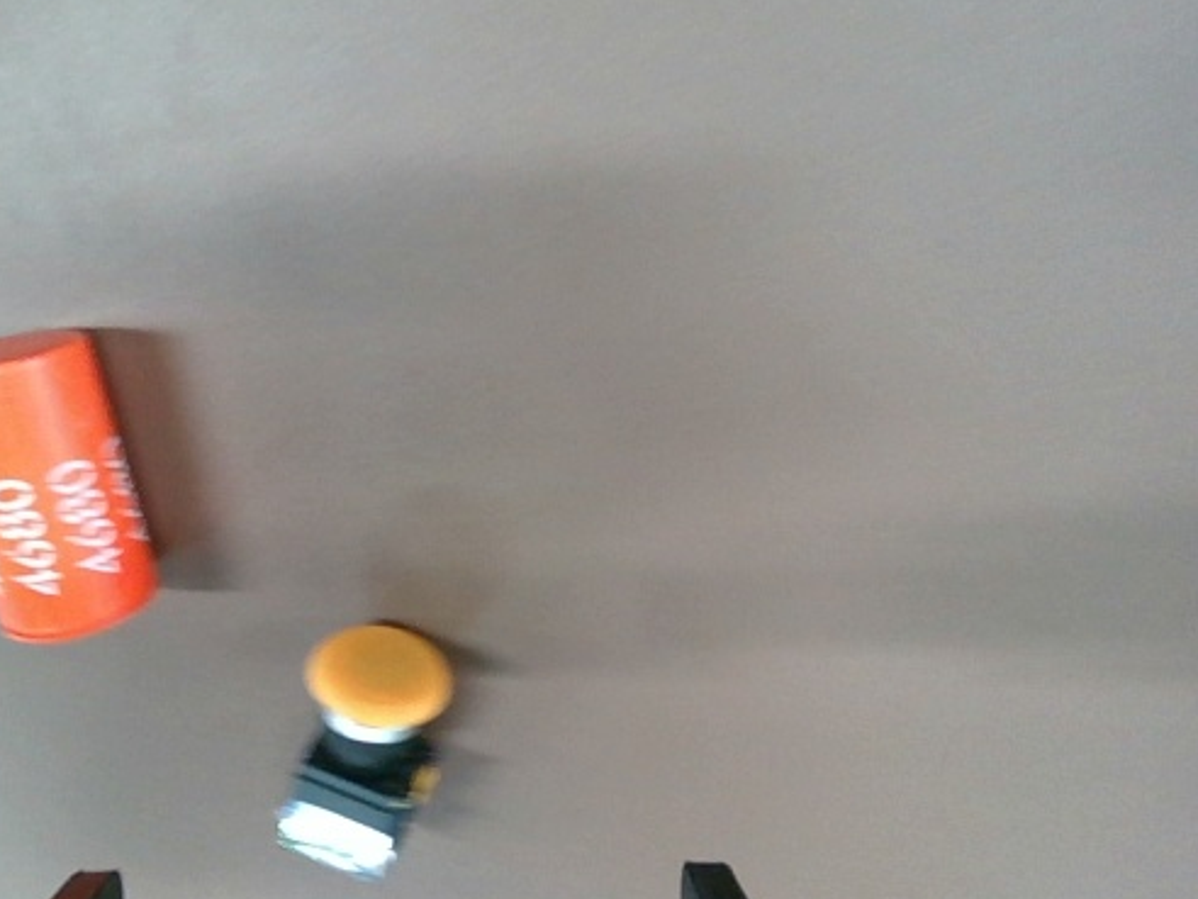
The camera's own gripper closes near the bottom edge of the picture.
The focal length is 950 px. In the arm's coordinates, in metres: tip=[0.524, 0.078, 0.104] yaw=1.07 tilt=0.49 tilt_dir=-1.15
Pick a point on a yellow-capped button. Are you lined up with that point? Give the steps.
Yellow-capped button: pixel (381, 678)
Going straight down, the gripper lands at: (552, 577)
Gap right in the image ≈ -0.043 m
Gap up in the image ≈ -0.026 m
Image right, in the arm's axes = (cos(yaw), sin(yaw)) = (cos(1.07), sin(1.07)) = (0.480, 0.877)
Image up, in the arm's axes = (-sin(yaw), cos(yaw)) = (-0.877, 0.480)
Move = gap right * image right + gap up * image up = -0.043 * (0.480, 0.877) + (-0.026) * (-0.877, 0.480) = (0.002, -0.050) m
Target = tip + move = (0.524, 0.078) + (0.002, -0.050) = (0.526, 0.028) m
Length of the move = sqrt(0.002^2 + (-0.050)^2) = 0.050 m
Lined up (within 0.02 m)? 0.050 >= 0.02, so no
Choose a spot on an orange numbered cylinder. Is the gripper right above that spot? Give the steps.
Orange numbered cylinder: pixel (13, 410)
Going straight down, the gripper lands at: (552, 577)
Gap right in the image ≈ -0.136 m
Gap up in the image ≈ 0.050 m
Image right, in the arm's axes = (cos(yaw), sin(yaw)) = (cos(1.07), sin(1.07)) = (0.480, 0.877)
Image up, in the arm's axes = (-sin(yaw), cos(yaw)) = (-0.877, 0.480)
Move = gap right * image right + gap up * image up = -0.136 * (0.480, 0.877) + 0.050 * (-0.877, 0.480) = (-0.109, -0.095) m
Target = tip + move = (0.524, 0.078) + (-0.109, -0.095) = (0.415, -0.017) m
Length of the move = sqrt((-0.109)^2 + (-0.095)^2) = 0.145 m
Lined up (within 0.02 m)? 0.145 >= 0.02, so no
